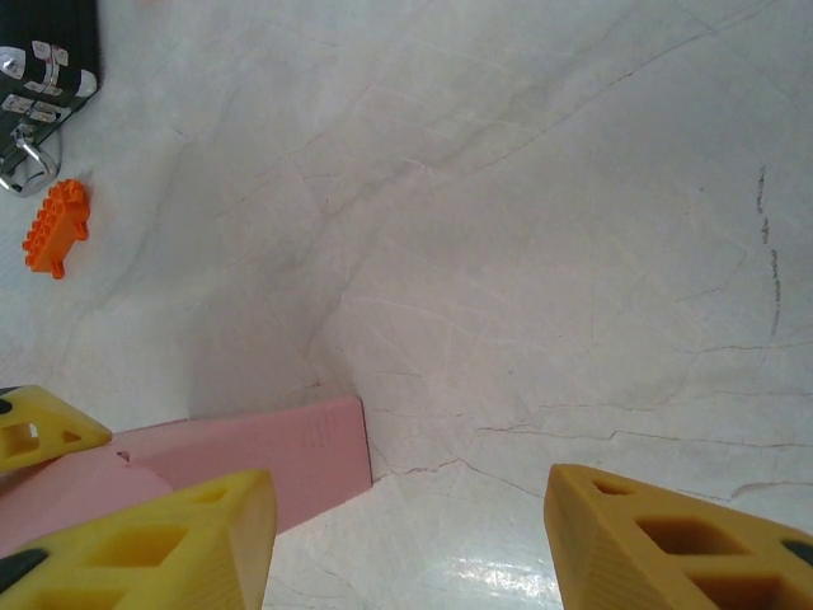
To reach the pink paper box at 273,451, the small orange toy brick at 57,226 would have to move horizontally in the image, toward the right.
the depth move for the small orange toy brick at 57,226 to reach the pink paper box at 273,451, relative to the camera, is closer
